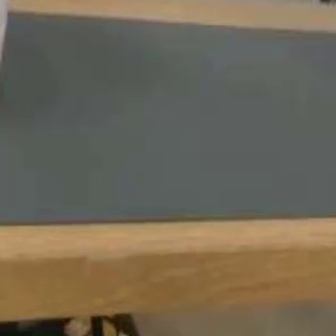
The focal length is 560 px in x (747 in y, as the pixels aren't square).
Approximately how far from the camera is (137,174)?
0.299m

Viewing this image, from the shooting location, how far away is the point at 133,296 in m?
0.248

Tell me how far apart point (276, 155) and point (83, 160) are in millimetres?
122

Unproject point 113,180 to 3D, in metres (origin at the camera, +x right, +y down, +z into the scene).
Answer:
(-0.029, 0.005, 0.289)

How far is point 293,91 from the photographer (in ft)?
1.572

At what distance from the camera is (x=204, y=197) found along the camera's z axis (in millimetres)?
290

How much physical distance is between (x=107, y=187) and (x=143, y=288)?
1.99 inches

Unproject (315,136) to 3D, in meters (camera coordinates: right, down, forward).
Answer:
(0.098, -0.016, 0.394)

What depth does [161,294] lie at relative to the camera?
0.253 metres

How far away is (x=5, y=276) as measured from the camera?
22.3 cm

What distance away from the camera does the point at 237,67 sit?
1.701 feet

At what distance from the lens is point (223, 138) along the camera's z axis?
36.3 centimetres

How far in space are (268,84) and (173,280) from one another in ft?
0.849

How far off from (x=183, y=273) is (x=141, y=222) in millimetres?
26

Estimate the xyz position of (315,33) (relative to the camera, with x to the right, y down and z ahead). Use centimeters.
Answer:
(17.7, -12.4, 71.6)

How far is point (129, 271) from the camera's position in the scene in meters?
0.244

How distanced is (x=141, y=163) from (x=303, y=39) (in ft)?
1.376
